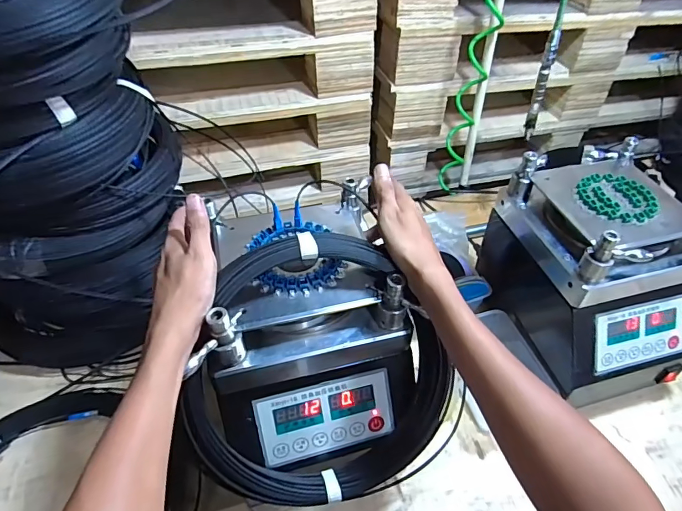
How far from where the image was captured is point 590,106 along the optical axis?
111.2 centimetres

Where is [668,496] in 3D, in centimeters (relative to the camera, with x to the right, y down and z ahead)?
(45.3, 33.3, 56.8)

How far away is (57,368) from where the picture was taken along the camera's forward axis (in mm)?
734

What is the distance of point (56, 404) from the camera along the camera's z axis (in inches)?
26.69

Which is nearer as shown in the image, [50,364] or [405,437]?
[405,437]

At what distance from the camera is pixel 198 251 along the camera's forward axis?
1.411ft

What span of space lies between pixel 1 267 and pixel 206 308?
0.35m

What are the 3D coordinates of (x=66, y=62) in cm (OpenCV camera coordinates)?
(-30.7, -21.6, 53.1)

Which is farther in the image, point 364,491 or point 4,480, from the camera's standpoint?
point 4,480

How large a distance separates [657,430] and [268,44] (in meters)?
0.91

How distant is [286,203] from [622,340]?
75.0 centimetres

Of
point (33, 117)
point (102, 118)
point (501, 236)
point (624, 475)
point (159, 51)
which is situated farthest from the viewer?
point (159, 51)

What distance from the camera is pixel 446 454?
2.003 feet

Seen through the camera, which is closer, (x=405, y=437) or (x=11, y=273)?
(x=405, y=437)

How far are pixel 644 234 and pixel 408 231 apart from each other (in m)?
0.34

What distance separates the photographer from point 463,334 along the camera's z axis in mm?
377

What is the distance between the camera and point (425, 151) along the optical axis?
106.5 cm

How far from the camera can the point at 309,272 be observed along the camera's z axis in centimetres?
48.8

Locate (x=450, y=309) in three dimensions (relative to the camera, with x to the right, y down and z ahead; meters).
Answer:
(0.099, 0.049, 0.387)

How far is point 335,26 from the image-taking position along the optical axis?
0.83 m

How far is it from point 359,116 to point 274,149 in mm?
200

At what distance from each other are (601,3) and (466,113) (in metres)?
0.37

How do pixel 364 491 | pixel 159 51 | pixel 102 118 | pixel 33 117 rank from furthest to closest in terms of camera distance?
1. pixel 159 51
2. pixel 102 118
3. pixel 33 117
4. pixel 364 491
